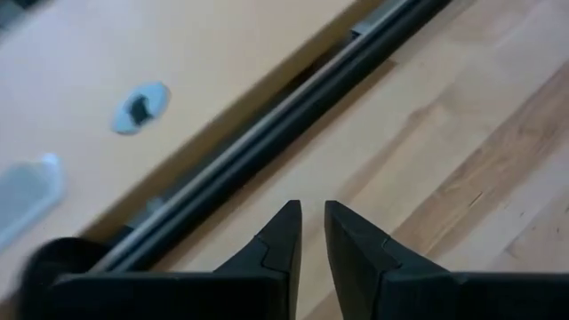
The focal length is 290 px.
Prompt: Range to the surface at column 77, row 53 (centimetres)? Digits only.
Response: 44.8

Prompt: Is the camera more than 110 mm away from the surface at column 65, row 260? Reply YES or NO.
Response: YES

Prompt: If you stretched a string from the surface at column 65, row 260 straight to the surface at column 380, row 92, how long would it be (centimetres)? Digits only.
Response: 29.1

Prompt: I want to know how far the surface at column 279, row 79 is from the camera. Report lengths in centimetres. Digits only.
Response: 28.3

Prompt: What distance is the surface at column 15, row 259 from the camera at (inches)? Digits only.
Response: 10.4

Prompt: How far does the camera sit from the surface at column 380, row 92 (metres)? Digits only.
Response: 0.232

